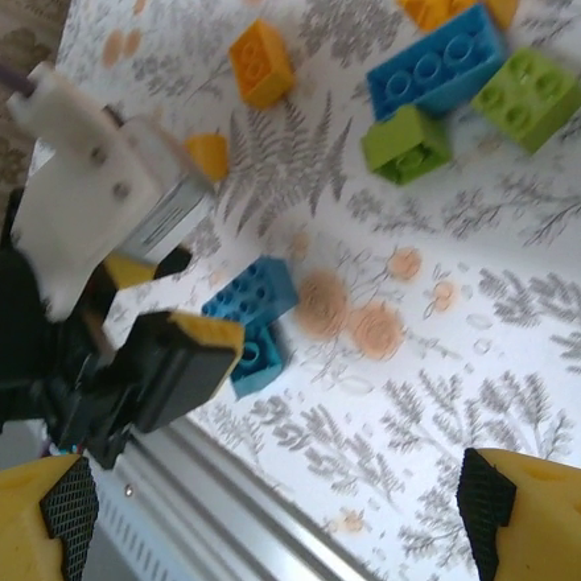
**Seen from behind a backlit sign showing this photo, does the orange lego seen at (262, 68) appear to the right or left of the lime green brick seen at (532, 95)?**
right

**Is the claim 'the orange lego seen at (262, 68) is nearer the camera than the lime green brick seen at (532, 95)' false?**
yes

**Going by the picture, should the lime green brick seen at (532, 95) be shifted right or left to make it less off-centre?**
left

